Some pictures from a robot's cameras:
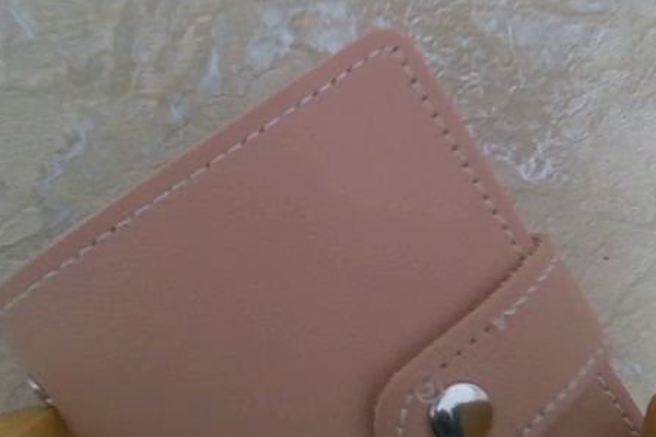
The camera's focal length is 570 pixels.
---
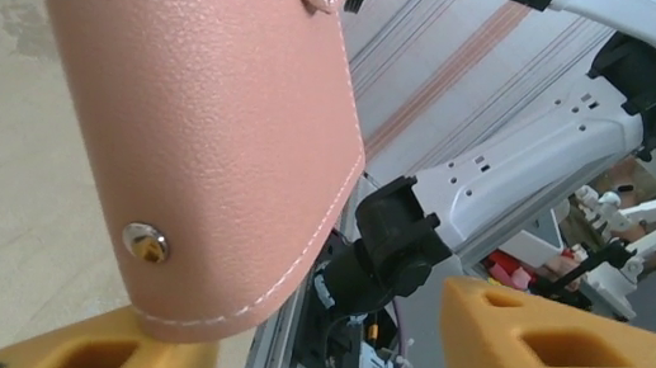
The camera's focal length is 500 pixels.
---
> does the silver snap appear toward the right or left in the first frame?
Right
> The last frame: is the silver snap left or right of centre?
Left
